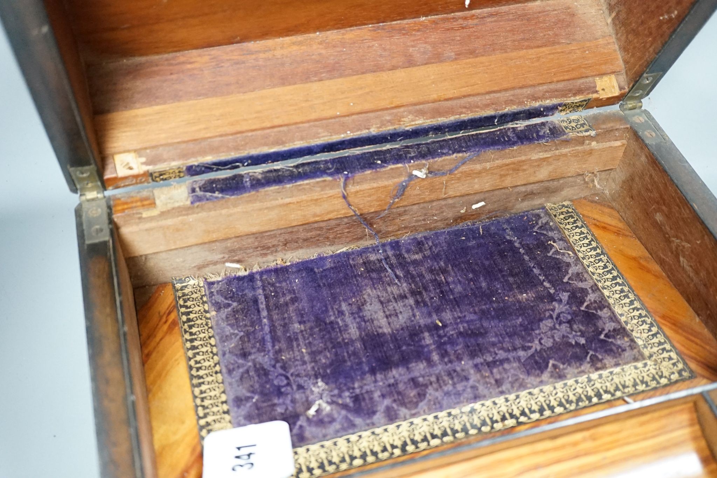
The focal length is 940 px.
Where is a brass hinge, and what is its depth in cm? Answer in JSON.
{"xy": [92, 204], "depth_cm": 40.8}
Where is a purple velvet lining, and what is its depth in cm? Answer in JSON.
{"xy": [411, 327], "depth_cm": 43.3}
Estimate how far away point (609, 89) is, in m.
0.455
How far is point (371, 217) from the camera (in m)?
0.451
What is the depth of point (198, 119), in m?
0.415
